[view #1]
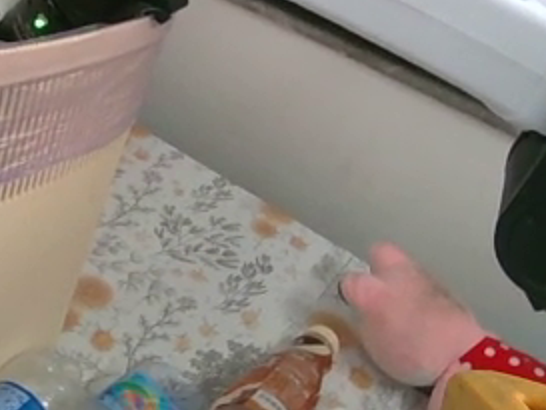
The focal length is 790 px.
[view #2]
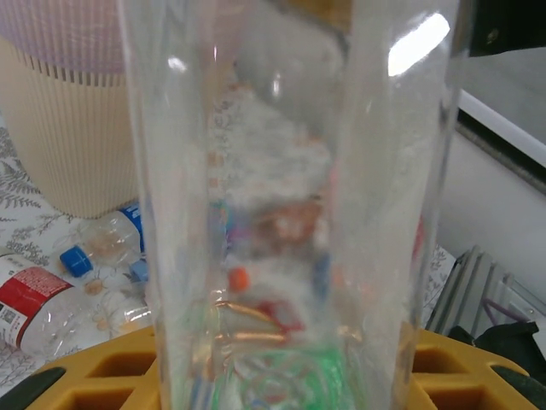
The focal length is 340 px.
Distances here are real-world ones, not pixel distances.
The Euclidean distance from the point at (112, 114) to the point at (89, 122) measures 21 mm.
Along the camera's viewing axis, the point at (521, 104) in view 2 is 569 mm out.
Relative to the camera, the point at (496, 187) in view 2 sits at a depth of 658 mm.
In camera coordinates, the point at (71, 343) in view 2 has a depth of 324 mm.
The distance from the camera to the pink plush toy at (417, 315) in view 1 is 672 mm.
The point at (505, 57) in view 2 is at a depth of 556 mm.
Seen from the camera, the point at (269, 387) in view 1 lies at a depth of 564 mm.
